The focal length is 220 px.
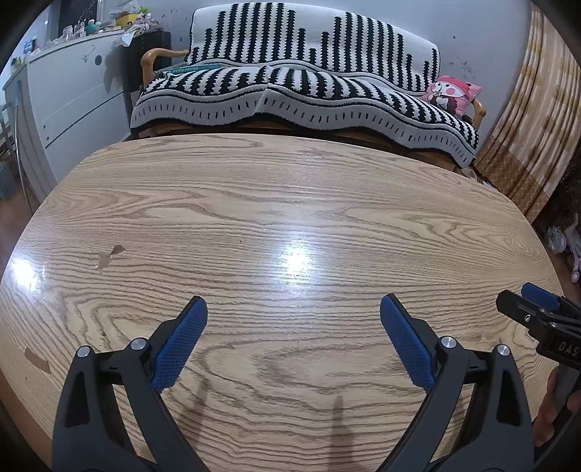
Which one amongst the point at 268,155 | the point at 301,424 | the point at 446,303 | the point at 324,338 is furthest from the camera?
the point at 268,155

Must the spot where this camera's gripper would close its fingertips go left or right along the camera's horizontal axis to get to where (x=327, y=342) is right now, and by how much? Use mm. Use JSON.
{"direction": "right", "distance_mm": 30}

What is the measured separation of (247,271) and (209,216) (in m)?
0.084

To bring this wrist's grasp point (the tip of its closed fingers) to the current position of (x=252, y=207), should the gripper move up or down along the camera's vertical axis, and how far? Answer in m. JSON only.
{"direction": "up", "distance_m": 0.068}

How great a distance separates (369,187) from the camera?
307 mm

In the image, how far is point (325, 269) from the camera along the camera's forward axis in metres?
0.210

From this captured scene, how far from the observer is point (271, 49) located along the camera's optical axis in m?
0.921

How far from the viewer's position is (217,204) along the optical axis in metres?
0.252

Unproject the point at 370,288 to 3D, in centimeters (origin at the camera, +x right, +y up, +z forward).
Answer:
(7.6, -5.0, 20.0)

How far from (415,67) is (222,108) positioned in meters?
1.244

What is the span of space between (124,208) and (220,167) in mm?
151

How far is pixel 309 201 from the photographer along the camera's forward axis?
0.890 feet

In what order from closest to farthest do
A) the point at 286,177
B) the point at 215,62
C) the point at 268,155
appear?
the point at 286,177 < the point at 268,155 < the point at 215,62

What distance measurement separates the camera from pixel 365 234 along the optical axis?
9.65 inches

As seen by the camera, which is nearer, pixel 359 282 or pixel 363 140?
pixel 359 282

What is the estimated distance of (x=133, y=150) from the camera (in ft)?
1.084

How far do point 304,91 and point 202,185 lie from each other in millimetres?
651

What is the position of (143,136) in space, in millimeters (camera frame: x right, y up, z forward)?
(-663, 448, 774)

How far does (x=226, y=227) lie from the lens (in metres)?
0.231

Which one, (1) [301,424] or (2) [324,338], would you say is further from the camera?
(2) [324,338]

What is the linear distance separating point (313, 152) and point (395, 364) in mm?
327

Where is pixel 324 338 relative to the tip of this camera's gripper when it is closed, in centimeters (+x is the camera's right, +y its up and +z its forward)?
(2.8, -4.8, 3.6)

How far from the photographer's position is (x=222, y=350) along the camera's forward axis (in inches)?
5.91

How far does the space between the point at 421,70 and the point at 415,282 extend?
153.2 centimetres

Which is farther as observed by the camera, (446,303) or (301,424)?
(446,303)

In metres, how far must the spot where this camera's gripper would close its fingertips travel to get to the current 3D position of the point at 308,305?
0.061

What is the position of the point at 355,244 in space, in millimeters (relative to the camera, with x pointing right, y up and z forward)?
(70, -9, 235)
